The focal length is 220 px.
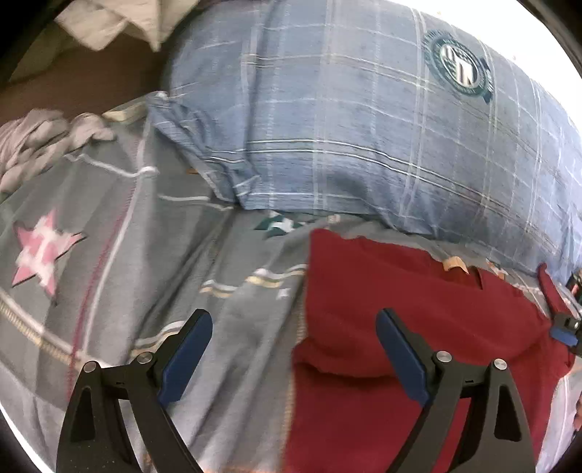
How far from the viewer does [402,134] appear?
35.8 centimetres

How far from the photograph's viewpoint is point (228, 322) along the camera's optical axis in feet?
0.796

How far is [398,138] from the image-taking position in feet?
1.188

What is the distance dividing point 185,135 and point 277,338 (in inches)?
15.34

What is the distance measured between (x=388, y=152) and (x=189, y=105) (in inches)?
16.53

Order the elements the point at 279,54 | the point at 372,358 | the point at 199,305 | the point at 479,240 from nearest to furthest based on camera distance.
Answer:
1. the point at 372,358
2. the point at 199,305
3. the point at 279,54
4. the point at 479,240

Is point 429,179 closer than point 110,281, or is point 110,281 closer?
point 110,281

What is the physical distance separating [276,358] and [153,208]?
25.6cm

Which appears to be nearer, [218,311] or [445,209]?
[218,311]

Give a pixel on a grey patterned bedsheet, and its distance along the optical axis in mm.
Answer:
(145, 254), 239 mm

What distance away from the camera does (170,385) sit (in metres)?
0.063

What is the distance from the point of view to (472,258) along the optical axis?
1.200 feet

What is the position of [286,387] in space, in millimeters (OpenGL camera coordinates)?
(-7, -143, -198)

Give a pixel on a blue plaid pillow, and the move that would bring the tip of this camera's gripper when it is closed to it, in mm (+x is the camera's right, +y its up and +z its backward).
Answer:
(363, 127), offset (133, 258, -236)

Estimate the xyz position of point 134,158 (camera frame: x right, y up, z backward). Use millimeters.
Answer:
(-264, 147, -288)

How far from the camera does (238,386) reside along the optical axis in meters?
0.196

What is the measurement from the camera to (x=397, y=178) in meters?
0.391

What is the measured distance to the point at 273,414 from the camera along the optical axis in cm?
17.9

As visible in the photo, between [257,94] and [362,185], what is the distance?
0.280m

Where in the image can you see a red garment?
[418, 327]
